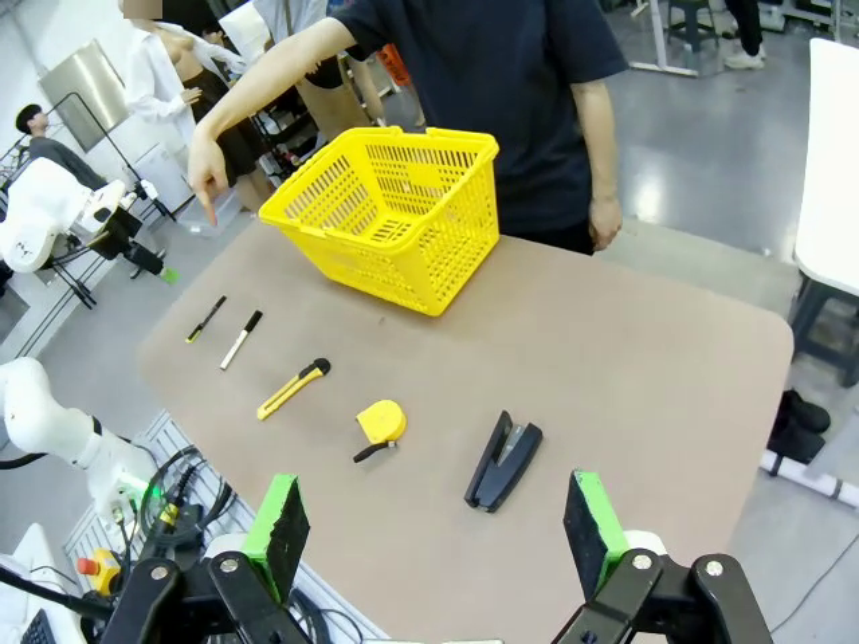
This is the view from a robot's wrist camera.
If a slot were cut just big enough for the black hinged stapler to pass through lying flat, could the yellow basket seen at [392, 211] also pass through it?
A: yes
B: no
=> B
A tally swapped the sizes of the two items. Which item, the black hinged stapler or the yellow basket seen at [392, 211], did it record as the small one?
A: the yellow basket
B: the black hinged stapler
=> A
